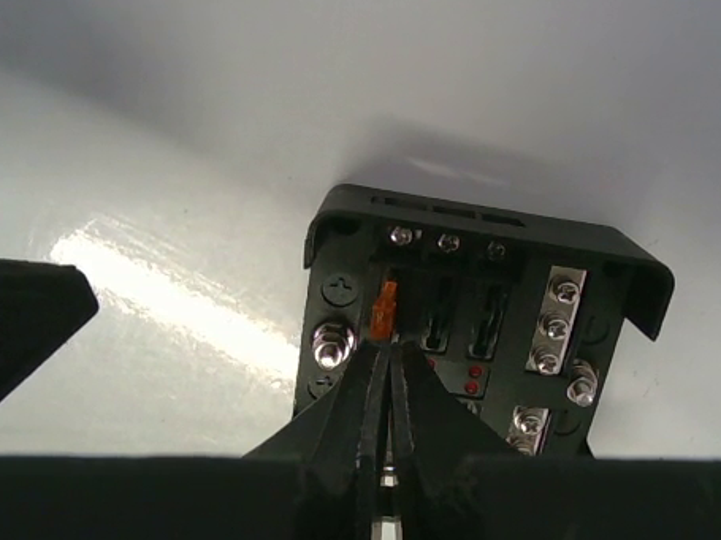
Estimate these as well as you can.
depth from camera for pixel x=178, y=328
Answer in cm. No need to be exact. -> 19
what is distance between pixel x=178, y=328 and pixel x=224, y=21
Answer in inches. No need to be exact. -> 4
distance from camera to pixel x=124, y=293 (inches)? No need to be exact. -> 8
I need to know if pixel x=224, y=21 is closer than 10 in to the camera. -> Yes.
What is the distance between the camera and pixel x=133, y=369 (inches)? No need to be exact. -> 8
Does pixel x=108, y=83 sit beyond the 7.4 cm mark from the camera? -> Yes.
